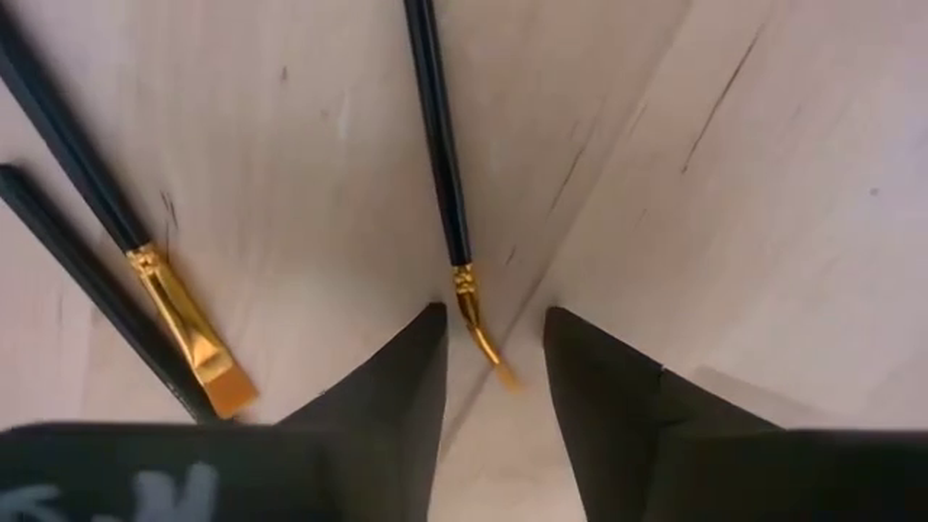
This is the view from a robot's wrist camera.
measured depth of the thin black-handled paintbrush @ x=441, y=173 (meters):
0.086
the thin black-handled paintbrush @ x=441, y=173 left-right offset (meters):
0.014 to the left
